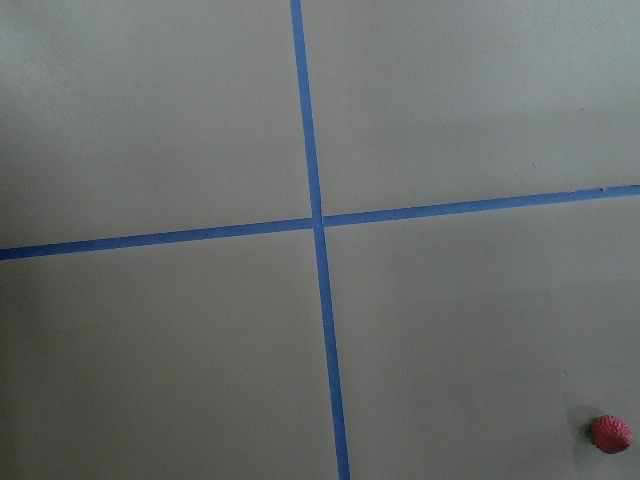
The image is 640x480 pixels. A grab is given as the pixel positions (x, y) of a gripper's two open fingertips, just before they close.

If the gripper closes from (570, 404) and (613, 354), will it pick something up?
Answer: No

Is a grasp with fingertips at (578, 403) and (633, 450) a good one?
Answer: Yes

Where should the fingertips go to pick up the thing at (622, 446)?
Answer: [[580, 457], [622, 404]]

